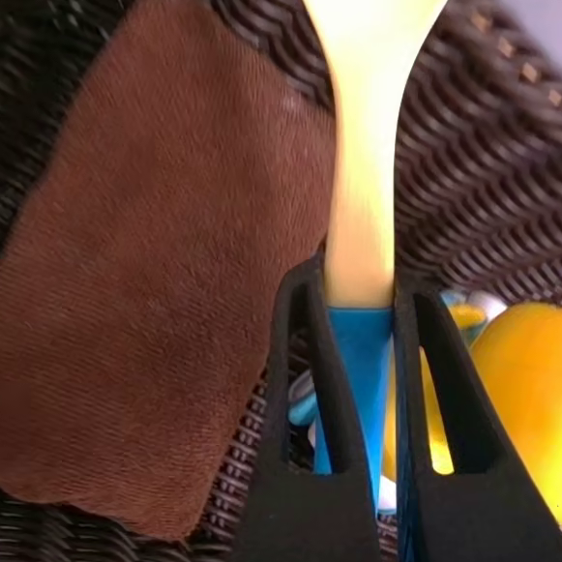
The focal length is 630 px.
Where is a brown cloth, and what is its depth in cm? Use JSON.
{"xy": [88, 391], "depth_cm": 14.6}
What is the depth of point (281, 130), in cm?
16.8
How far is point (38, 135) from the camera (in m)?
0.201
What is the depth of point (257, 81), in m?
0.162
